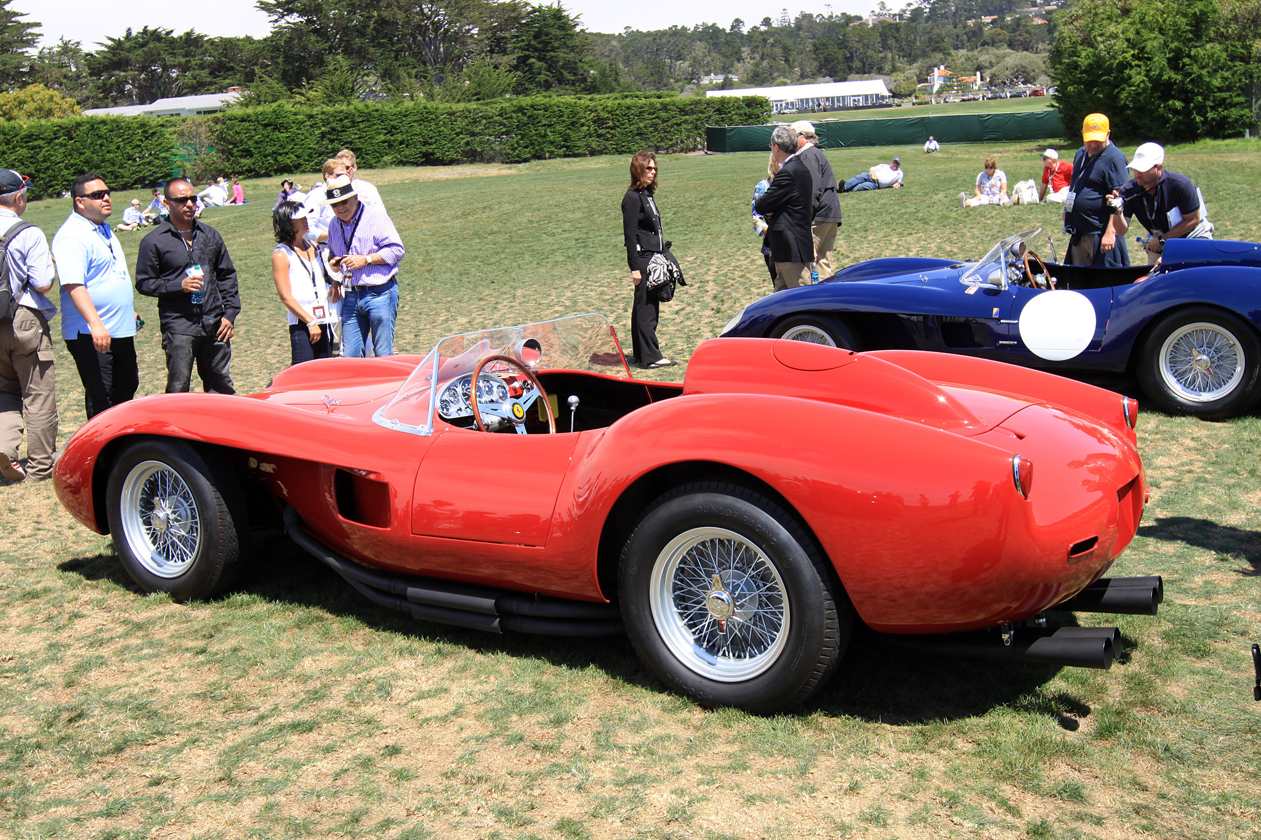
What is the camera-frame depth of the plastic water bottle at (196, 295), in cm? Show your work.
Edges: (193, 265), (200, 304)
Real size across the line of sight: about 28.0 cm
Size in the image = sqrt((200 - 193)^2 + (304 - 265)^2) = 40 px
Focal length: about 990 px
Distance from the camera = focal length * real size / size in the image = 990 * 28.0 / 40 = 693.0 cm
